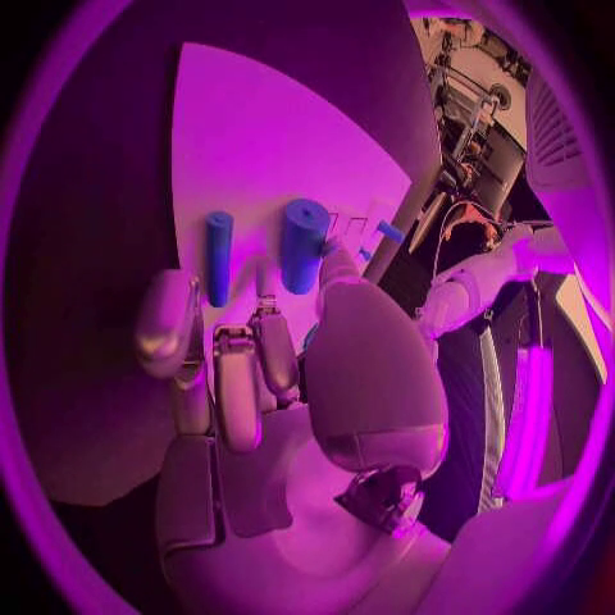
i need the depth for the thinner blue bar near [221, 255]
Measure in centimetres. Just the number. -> 8.7
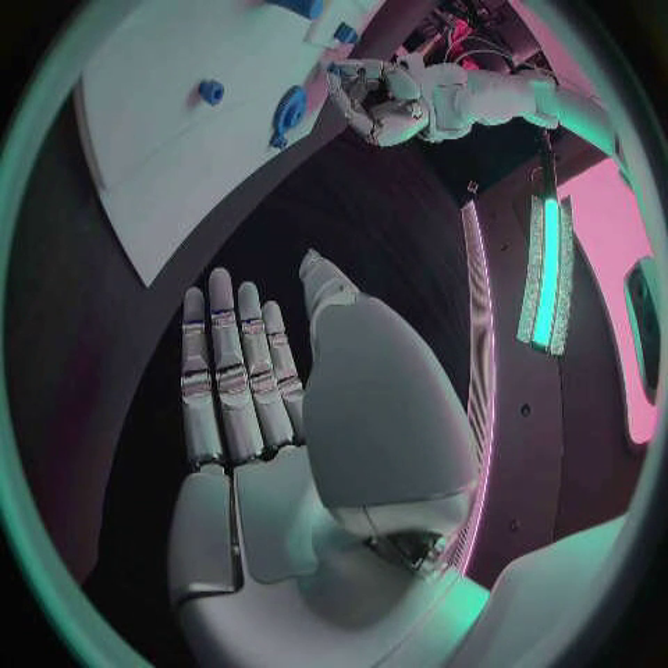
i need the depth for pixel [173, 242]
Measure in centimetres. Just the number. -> 15.5
